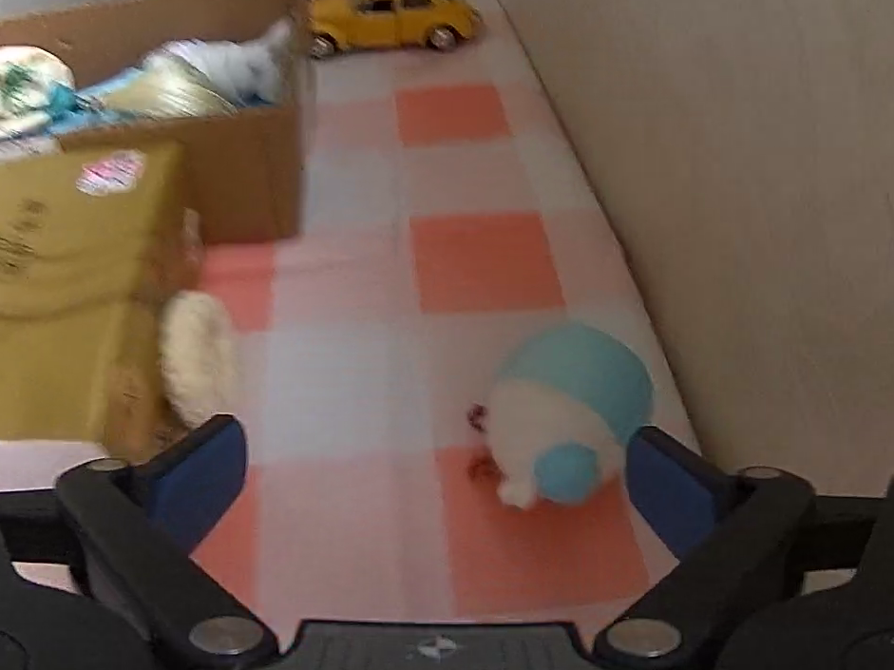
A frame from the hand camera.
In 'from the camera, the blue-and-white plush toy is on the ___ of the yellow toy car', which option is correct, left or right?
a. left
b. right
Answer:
b
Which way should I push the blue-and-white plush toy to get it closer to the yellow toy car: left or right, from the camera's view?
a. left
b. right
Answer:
a
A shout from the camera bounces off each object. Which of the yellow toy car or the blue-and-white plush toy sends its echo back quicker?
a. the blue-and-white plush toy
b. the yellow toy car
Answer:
a
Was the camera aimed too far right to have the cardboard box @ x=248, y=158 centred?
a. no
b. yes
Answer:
b
